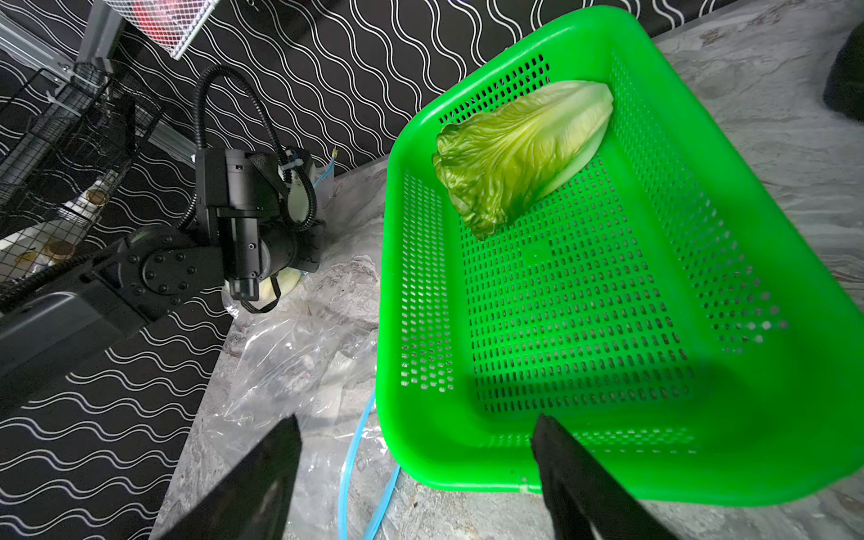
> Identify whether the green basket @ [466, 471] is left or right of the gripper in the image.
right
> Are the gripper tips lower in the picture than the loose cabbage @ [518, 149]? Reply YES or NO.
YES
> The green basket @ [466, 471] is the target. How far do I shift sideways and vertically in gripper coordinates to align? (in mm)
right by 27 millimetres / down by 96 millimetres
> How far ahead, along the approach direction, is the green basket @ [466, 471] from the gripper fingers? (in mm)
approx. 48 millimetres
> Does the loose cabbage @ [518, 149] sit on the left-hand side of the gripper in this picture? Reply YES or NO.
NO
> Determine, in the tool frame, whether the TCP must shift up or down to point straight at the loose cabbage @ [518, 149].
up
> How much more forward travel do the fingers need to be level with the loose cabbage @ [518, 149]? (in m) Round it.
approx. 0.22 metres
